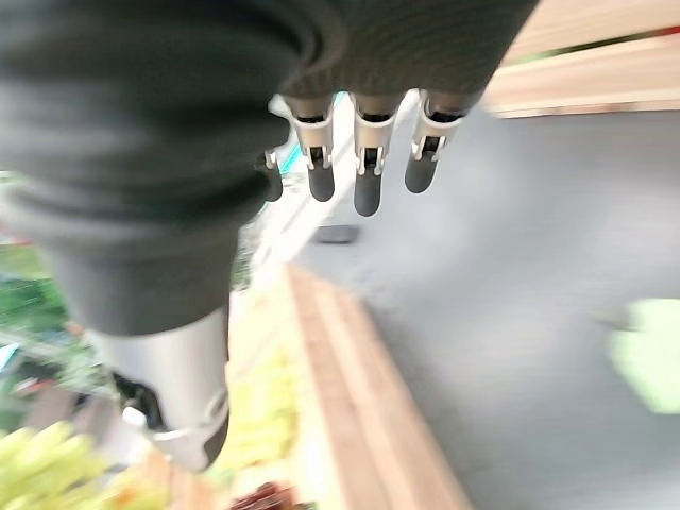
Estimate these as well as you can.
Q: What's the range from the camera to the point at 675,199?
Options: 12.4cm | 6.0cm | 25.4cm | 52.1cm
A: 25.4cm
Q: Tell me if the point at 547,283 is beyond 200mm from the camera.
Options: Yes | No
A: Yes
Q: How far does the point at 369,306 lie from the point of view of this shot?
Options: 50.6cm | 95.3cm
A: 50.6cm
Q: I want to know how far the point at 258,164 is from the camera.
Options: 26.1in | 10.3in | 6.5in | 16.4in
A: 6.5in
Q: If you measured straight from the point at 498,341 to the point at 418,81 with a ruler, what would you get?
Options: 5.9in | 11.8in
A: 11.8in
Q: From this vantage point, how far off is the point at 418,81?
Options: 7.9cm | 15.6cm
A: 7.9cm
